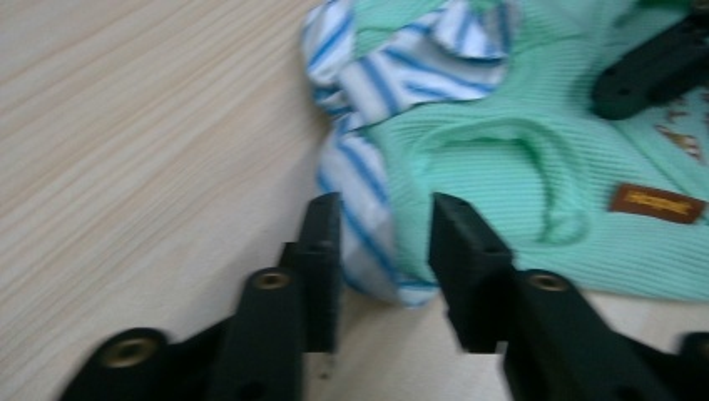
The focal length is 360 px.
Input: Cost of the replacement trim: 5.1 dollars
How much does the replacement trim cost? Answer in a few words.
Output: 5.1 dollars
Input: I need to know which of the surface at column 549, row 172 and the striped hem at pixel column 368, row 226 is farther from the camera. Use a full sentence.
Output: Between the surface at column 549, row 172 and the striped hem at pixel column 368, row 226, the greater distance from the camera belongs to the surface at column 549, row 172.
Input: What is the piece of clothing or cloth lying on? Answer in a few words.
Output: A light wood-grain surface
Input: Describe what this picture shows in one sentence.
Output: Black gripper fingers reach towards a mint green garment or cloth with blue and white striped trim, lying on a light wood-grain surface.
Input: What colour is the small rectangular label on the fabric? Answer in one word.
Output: Brown
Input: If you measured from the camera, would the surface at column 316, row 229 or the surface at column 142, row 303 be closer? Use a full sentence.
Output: Looking at the surface at column 316, row 229 and the surface at column 142, row 303, what sits nearer the lens is the surface at column 316, row 229.
